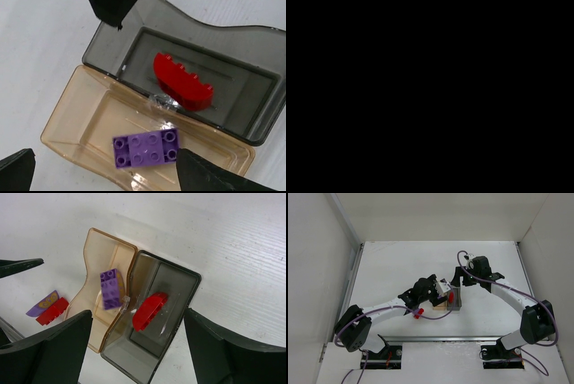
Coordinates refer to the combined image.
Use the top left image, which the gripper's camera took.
- Any idea how far the purple lego at [146, 149] is from the tan container at [79, 130]?
[A] 85 millimeters
[B] 169 millimeters
- [A] 85 millimeters
- Check whether the width of the purple lego at [146, 149] is under 15 millimeters.
[A] No
[B] Yes
- [A] No
- Check the length of the purple lego at [146, 149].
[A] 120 millimeters
[B] 62 millimeters
- [B] 62 millimeters
- i need the depth for the purple lego at [146, 149]
[A] 375 millimeters
[B] 232 millimeters
- [B] 232 millimeters
